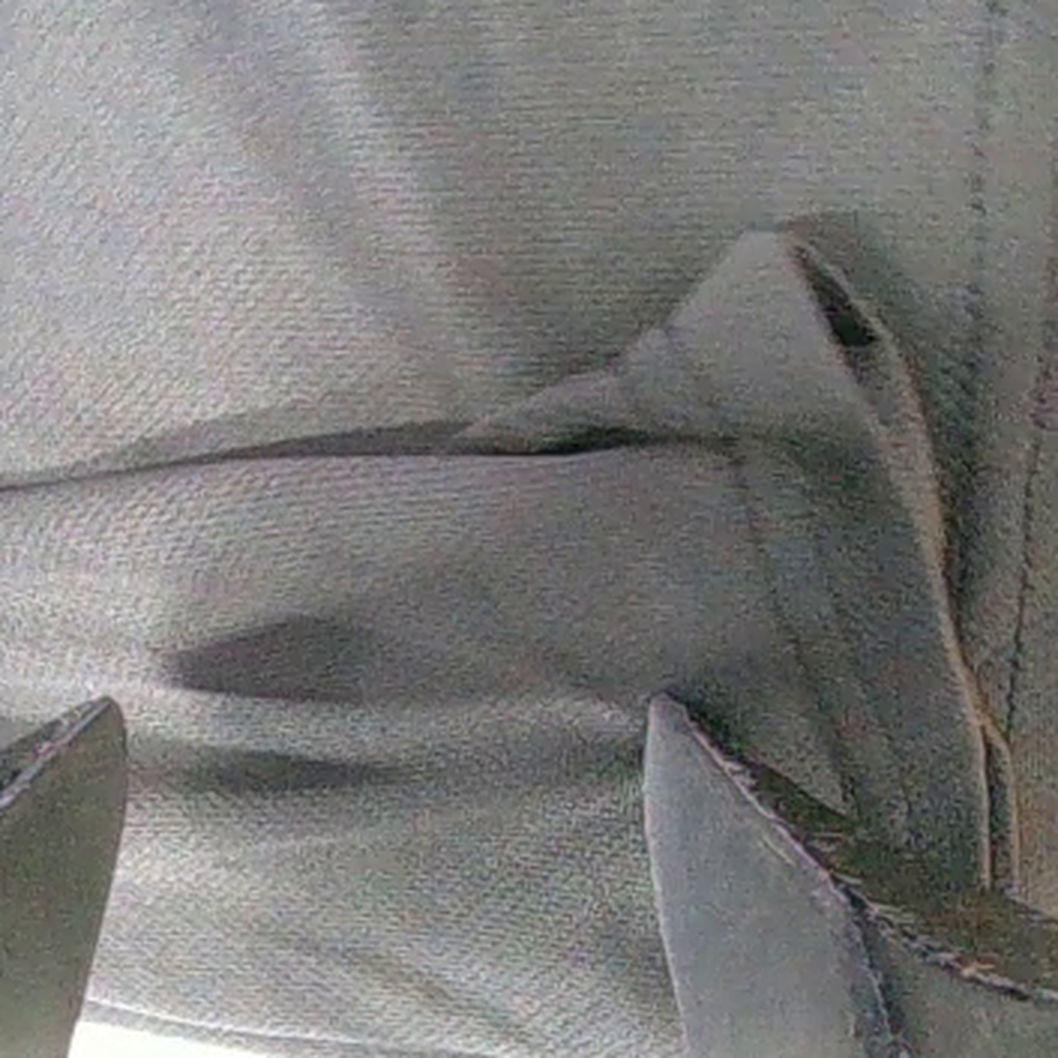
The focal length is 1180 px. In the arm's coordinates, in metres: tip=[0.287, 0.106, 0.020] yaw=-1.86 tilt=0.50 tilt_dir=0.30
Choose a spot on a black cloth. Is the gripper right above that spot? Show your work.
Black cloth: at (340, 325)
Going straight down, the gripper lands at: (397, 707)
Error right in the picture ≈ -0.008 m
Error up in the picture ≈ 0.050 m
Picture right, in the arm's axes = (cos(yaw), sin(yaw)) = (cos(-1.86), sin(-1.86)) = (-0.285, -0.958)
Picture up, in the arm's axes = (-sin(yaw), cos(yaw)) = (0.958, -0.285)
Move = error right × picture right + error up × picture up = -0.008 × (-0.285, -0.958) + 0.050 × (0.958, -0.285) = (0.050, -0.007) m
New position = tip + move = (0.287, 0.106) + (0.050, -0.007) = (0.337, 0.099) m
Distance to move = √(0.050² + (-0.007)²) = 0.050 m
Lined up (within 0.02 m)? 0.050 ≥ 0.02, so no
